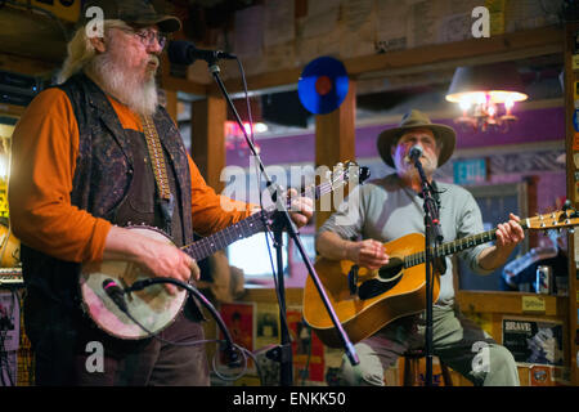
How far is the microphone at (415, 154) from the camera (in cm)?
283.2
